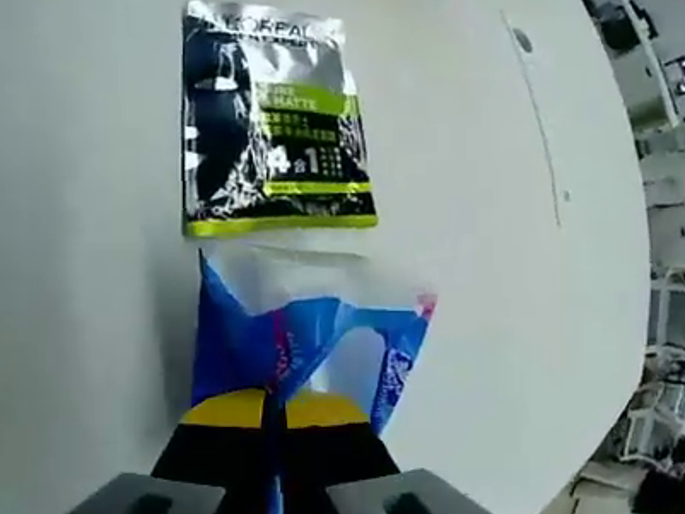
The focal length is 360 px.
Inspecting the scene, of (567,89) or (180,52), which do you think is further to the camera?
(567,89)

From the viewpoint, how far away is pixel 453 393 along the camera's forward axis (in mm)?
282

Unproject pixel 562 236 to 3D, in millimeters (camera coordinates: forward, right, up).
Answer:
(382, 272, 19)

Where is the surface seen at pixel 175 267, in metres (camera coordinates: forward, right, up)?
(0.181, -0.090, -0.007)

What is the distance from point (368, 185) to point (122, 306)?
0.171 metres

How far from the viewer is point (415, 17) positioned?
0.282 meters

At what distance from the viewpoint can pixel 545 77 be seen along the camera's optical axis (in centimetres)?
40.3

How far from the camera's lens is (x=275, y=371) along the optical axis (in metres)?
0.110

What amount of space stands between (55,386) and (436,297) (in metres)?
0.261

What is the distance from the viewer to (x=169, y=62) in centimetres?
17.9

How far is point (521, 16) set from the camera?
1.317 feet

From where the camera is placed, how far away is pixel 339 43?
23.7cm

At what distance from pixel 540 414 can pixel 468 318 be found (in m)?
0.214

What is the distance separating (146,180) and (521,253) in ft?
1.088

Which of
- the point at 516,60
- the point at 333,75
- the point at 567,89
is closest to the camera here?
the point at 333,75

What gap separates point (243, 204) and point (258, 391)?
4.73 inches

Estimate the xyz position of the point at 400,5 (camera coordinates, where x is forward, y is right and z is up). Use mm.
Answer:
(274, 65, 229)

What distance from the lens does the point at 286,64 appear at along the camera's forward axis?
21.2 cm

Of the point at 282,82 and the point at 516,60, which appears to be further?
the point at 516,60

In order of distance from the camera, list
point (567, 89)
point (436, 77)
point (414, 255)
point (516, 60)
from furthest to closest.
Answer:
point (567, 89) → point (516, 60) → point (436, 77) → point (414, 255)

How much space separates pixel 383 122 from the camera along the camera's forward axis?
252mm

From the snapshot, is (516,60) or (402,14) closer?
(402,14)
